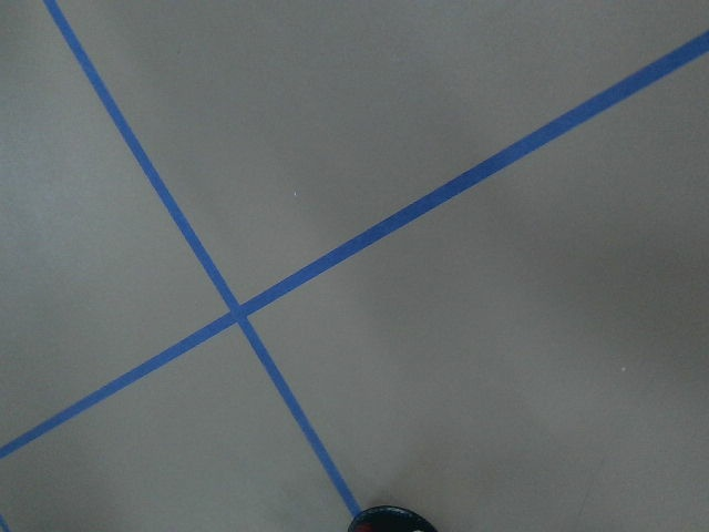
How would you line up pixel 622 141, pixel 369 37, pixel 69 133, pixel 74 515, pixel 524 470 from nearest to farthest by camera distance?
pixel 622 141, pixel 369 37, pixel 524 470, pixel 69 133, pixel 74 515

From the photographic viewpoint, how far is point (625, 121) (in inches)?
11.51

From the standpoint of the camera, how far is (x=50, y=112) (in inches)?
16.36

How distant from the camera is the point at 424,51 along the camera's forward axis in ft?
1.044

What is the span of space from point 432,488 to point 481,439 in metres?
0.056

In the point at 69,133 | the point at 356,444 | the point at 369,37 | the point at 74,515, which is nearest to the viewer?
the point at 369,37

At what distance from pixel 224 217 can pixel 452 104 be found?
0.604ft

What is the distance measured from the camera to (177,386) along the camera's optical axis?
0.432 metres

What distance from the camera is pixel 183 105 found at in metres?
0.377

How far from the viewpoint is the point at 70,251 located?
0.439 metres

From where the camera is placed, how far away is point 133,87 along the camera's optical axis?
387mm

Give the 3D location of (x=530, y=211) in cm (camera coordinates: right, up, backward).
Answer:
(10.9, 3.3, -31.8)

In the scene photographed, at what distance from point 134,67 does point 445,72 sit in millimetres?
233

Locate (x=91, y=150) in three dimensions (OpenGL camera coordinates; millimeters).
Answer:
(-212, 92, -411)

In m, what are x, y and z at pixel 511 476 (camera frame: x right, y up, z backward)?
(0.109, -0.148, -0.356)

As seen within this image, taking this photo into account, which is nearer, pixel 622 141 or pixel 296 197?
pixel 622 141

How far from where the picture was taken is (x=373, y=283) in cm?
35.8

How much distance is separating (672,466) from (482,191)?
0.211 meters

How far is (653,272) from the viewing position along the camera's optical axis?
303 mm

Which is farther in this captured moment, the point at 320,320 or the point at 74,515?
the point at 74,515

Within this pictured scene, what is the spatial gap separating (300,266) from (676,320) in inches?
9.58

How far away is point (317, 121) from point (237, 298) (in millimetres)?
148
